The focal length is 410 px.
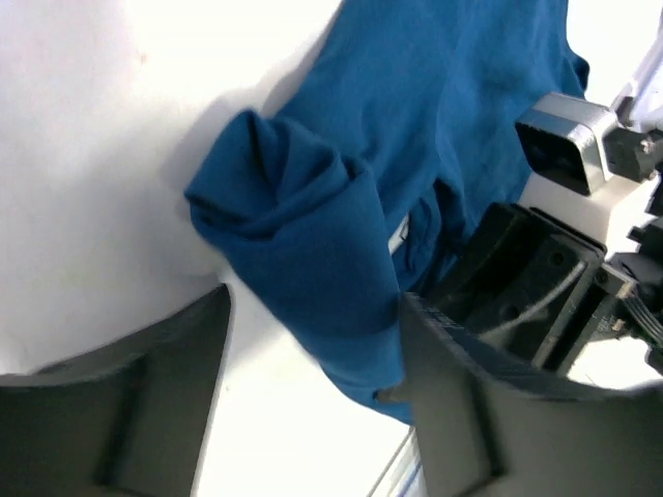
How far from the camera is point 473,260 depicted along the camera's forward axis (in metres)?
0.22

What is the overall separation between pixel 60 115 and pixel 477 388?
11.3 cm

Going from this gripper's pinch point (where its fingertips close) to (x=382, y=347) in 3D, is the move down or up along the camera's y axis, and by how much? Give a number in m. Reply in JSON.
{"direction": "down", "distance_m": 0.021}

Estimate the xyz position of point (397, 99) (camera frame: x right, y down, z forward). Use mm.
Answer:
(30, -67, 178)

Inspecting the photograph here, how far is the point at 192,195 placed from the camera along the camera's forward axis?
0.414 ft

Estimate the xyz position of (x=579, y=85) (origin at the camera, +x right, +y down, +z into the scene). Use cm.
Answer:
(19.8, -13.1, 31.7)

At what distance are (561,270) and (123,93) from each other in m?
0.19

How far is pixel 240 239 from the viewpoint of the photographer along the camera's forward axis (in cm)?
13.2

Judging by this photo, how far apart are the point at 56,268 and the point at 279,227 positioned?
0.06 meters

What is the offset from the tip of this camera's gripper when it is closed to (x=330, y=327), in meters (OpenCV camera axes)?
(0.006, 0.011, 0.001)

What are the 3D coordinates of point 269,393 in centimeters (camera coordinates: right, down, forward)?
(-3.0, 7.1, 20.0)

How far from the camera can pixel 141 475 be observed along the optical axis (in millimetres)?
83

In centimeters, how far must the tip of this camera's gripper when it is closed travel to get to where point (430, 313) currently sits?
4.6

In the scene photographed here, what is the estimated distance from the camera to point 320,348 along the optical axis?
0.516 feet

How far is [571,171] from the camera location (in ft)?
0.64

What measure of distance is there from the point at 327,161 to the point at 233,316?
0.245ft

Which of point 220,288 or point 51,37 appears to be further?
point 220,288

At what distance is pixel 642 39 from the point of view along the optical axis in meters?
0.49

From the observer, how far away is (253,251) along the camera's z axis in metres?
0.13

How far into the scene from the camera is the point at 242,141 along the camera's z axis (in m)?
0.13

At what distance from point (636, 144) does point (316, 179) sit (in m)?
0.15

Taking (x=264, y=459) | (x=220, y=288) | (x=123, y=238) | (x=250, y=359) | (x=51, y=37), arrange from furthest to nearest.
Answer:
(x=264, y=459), (x=250, y=359), (x=220, y=288), (x=123, y=238), (x=51, y=37)

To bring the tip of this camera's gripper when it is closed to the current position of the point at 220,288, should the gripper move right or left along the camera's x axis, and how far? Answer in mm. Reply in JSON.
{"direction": "left", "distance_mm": 32}

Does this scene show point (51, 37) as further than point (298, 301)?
No

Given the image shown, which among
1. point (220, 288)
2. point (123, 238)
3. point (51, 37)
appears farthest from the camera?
point (220, 288)

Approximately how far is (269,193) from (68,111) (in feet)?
0.20

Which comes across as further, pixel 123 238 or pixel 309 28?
pixel 309 28
